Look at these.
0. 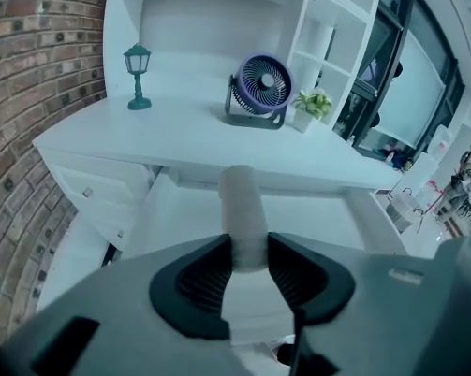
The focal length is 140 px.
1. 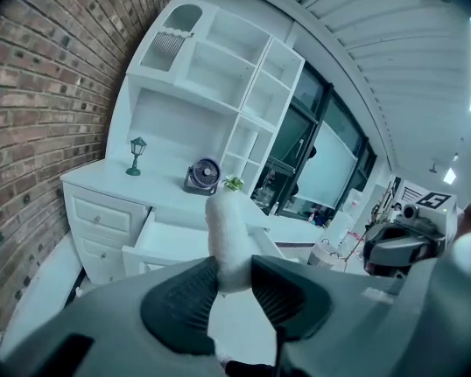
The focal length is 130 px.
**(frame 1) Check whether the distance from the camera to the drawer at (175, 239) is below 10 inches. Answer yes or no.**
no

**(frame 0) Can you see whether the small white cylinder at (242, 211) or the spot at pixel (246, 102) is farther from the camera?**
the spot at pixel (246, 102)

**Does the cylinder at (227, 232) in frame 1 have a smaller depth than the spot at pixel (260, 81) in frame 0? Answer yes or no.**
yes

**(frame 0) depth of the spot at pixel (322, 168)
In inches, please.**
~10.9 inches

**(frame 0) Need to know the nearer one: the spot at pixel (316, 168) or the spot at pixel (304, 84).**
the spot at pixel (316, 168)

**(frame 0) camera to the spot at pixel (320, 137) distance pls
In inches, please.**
~16.3 inches

